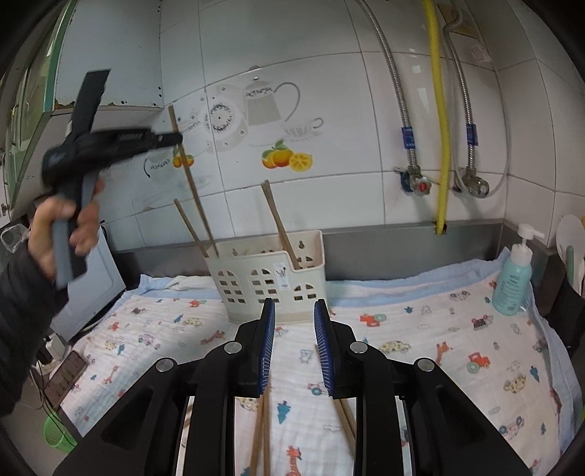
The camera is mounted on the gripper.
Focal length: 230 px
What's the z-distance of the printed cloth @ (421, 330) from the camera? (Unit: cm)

30.0

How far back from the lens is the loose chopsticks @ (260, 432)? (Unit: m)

0.200

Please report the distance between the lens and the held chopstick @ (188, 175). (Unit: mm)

464

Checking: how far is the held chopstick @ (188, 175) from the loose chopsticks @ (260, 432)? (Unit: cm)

51.0

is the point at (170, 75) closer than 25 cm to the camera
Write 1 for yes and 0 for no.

0

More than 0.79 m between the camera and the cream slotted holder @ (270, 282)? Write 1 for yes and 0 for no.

0

